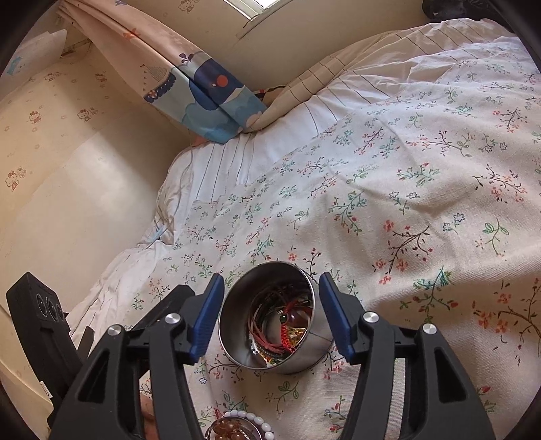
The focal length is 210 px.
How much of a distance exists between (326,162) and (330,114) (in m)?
0.207

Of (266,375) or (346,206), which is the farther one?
(346,206)

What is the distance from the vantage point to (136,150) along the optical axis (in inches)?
33.61

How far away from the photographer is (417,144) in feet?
0.576

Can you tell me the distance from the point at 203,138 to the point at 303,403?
0.942m

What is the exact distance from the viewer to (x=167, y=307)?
119 millimetres

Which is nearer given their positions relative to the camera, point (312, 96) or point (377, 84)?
point (377, 84)

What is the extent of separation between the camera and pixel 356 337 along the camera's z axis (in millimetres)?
68

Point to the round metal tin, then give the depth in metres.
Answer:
[270, 321], 0.198 metres

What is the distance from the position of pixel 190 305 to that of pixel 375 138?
0.302 metres

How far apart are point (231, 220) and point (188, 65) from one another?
2.467ft

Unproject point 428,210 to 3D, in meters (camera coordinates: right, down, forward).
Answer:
(0.123, -0.013, 0.129)

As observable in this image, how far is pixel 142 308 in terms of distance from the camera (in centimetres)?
37.2

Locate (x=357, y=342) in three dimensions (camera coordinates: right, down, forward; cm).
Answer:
(3.2, 4.3, 6.5)

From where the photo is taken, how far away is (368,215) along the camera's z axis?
0.179m

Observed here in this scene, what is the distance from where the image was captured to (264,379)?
0.526 feet

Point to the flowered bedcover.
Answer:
(422, 202)

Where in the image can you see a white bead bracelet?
(252,418)

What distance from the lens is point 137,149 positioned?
857 mm

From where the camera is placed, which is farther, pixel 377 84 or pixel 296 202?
pixel 377 84
